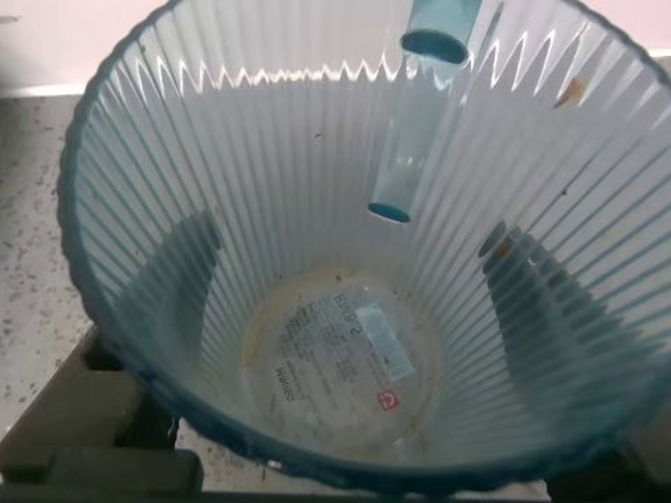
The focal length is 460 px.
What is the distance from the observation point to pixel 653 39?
271 mm

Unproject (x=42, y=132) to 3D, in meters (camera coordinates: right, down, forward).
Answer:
(-0.141, -0.058, 0.210)

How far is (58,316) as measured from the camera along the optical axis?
0.553ft

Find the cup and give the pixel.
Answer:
(390, 252)

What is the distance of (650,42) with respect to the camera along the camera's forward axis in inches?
10.75

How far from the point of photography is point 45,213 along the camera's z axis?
0.190 m

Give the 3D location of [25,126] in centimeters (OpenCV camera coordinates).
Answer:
(-15.0, -6.1, 21.1)

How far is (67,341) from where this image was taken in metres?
0.164

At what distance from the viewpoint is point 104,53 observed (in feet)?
0.703

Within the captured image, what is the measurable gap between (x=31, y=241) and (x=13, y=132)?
0.213 ft

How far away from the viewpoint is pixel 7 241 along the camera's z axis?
7.15 inches

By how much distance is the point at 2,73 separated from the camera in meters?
0.211
